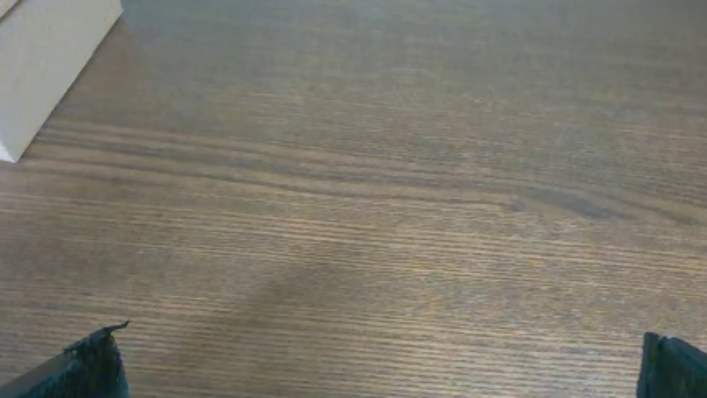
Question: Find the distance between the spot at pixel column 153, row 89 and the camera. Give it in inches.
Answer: 12.2 inches

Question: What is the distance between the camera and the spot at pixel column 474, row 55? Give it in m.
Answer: 0.344 meters

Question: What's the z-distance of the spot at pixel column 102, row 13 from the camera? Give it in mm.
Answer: 328 millimeters

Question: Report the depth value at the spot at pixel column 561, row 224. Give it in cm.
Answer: 26.5 centimeters

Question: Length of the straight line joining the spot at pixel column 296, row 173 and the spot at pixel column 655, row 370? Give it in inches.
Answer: 8.2 inches

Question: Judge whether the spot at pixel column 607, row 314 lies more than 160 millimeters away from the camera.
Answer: yes

